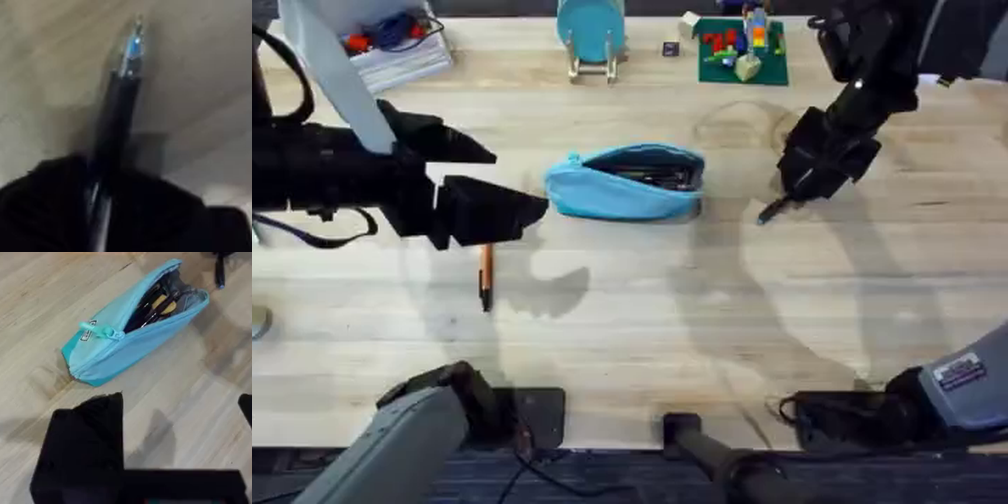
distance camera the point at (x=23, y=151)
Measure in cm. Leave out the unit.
19.8
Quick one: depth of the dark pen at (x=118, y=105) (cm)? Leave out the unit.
18.4
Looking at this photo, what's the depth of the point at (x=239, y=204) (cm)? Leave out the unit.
21.7
